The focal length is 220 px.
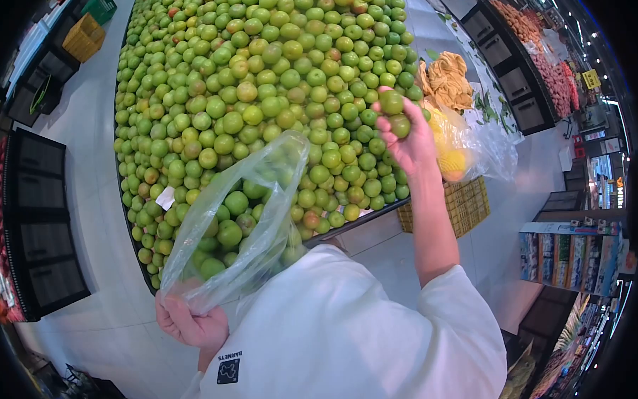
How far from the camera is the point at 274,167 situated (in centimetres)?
39.3

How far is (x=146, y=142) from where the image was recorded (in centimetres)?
34.4

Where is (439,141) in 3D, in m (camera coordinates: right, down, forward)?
(0.313, -0.150, 0.486)

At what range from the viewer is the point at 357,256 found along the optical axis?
1.444 metres

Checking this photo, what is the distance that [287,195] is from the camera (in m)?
0.275

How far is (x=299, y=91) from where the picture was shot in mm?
392

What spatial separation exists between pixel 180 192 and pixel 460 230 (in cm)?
120.5

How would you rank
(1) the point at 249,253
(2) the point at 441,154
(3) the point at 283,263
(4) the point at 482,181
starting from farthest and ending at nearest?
1. (4) the point at 482,181
2. (2) the point at 441,154
3. (3) the point at 283,263
4. (1) the point at 249,253

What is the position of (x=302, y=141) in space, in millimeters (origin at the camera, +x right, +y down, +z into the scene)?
(-23, -80, 292)

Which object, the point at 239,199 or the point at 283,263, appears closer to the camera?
the point at 239,199

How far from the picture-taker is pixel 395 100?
282 millimetres

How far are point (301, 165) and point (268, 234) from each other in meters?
0.096

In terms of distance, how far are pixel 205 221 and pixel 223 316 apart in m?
0.140

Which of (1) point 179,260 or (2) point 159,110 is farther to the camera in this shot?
(2) point 159,110

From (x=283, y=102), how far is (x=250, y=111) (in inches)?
2.81

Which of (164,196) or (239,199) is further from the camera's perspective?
(164,196)

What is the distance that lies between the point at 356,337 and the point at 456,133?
0.426 meters

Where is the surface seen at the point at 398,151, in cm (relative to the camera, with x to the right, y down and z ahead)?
(13.1, -7.9, 33.7)

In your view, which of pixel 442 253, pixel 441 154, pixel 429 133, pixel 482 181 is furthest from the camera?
pixel 482 181

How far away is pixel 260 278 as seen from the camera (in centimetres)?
34.1

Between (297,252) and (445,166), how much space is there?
0.411 m

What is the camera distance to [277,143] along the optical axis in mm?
262

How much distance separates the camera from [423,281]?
36.0 cm
